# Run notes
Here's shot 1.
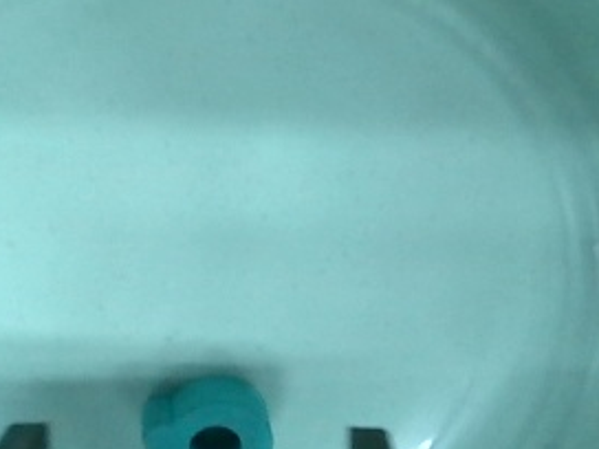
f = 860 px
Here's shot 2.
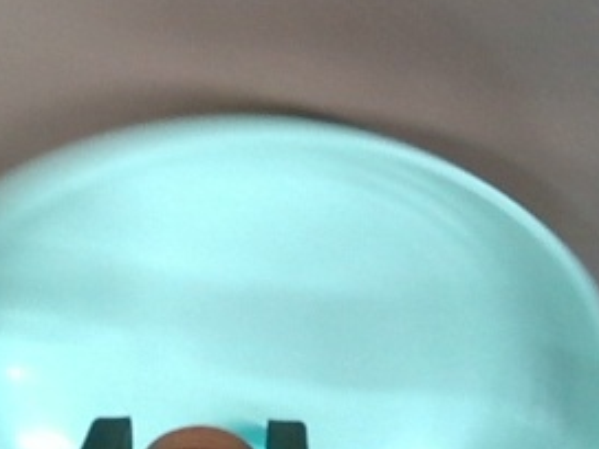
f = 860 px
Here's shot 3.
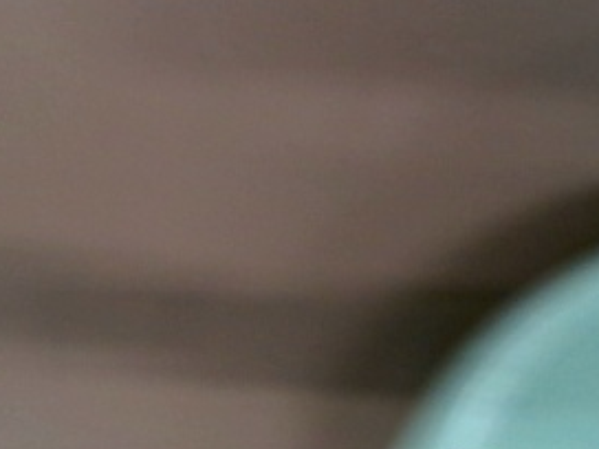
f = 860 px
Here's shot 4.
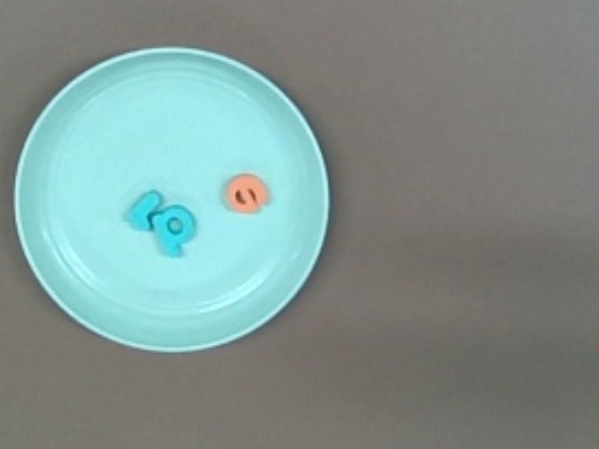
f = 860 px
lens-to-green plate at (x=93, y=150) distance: 541 mm
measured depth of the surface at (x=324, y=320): 591 mm
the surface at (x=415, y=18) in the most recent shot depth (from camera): 543 mm
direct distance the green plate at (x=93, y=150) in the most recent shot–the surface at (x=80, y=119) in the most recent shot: 22 mm
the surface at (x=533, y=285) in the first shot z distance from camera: 175 mm
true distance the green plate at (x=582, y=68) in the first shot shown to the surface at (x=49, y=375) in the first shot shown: 114 mm
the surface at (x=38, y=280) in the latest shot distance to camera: 568 mm
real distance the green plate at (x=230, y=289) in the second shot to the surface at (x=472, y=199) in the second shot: 67 mm
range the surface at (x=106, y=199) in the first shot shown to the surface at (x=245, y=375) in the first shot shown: 48 mm
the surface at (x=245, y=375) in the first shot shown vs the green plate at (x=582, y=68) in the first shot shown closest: the green plate at (x=582, y=68) in the first shot shown
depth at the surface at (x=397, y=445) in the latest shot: 620 mm
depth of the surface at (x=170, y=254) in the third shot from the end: 218 mm
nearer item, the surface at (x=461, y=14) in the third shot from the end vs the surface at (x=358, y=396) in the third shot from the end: the surface at (x=461, y=14) in the third shot from the end
